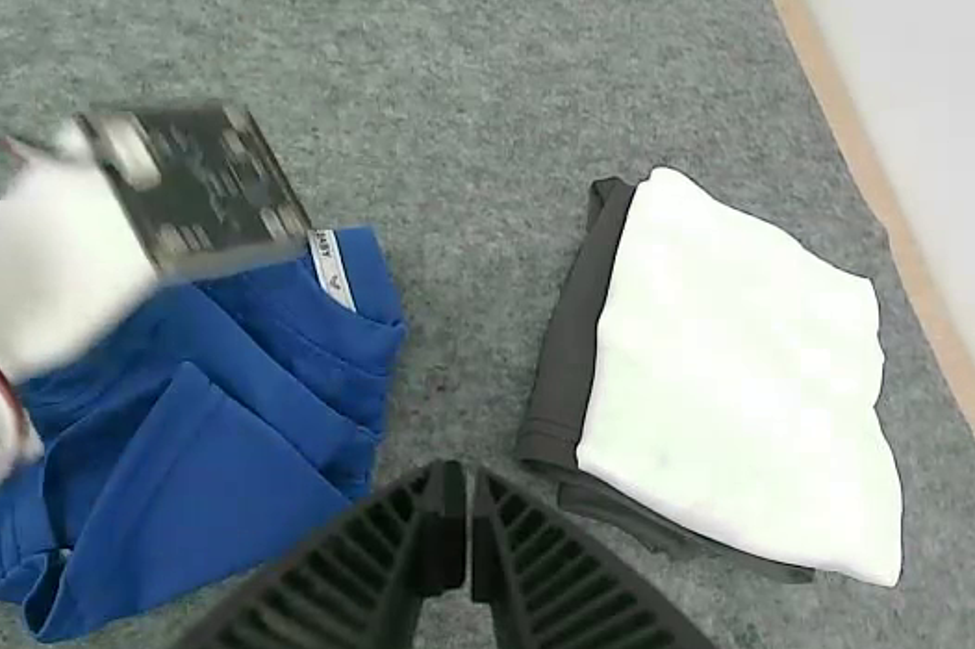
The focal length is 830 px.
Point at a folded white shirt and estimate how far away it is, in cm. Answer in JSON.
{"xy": [736, 375], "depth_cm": 37.7}
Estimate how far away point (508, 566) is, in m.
0.108
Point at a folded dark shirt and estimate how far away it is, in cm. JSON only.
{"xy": [562, 349], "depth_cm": 37.4}
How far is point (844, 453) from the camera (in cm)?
37.5
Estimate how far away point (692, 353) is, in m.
0.375
